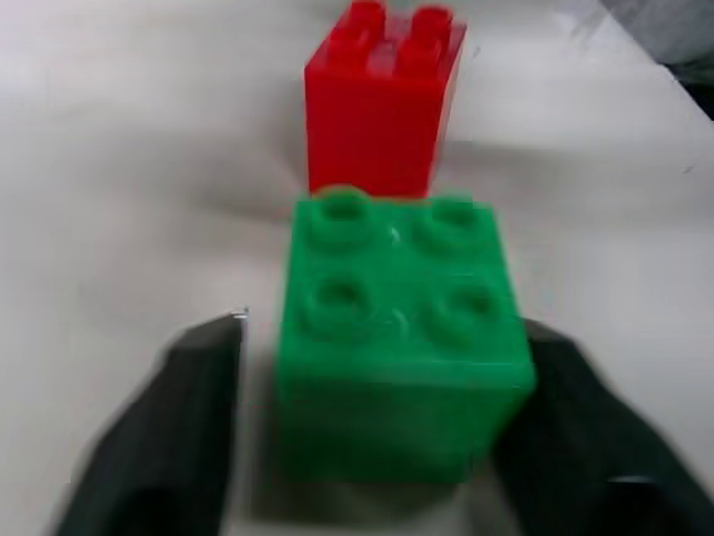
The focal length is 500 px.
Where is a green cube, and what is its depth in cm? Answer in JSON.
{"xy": [405, 364], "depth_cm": 6.7}
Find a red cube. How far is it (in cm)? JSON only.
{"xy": [380, 78], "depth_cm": 10.6}
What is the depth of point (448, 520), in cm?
8.3
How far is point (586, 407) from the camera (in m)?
0.07
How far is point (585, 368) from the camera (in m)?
0.08
